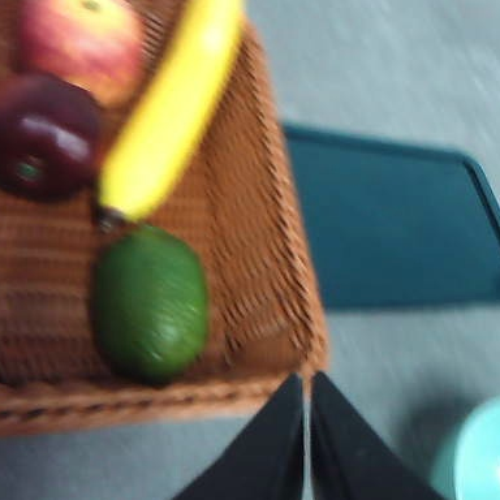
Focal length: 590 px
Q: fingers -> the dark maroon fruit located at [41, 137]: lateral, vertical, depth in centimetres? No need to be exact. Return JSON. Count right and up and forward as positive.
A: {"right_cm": -13, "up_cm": 2, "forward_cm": 19}
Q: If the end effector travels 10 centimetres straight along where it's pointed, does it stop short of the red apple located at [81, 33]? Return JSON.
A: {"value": true}
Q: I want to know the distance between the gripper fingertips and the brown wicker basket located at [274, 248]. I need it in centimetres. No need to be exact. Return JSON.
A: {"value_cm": 22}
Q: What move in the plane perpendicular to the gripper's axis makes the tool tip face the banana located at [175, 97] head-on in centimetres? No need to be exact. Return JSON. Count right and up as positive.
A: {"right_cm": -8, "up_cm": 3}
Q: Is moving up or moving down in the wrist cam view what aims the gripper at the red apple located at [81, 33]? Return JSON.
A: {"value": "up"}
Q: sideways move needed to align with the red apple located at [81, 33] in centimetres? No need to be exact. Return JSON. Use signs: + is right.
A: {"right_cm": -12}
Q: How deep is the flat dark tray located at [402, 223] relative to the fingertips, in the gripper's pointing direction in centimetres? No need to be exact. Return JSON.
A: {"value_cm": 36}
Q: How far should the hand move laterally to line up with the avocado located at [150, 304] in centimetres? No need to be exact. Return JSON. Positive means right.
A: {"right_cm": -8}
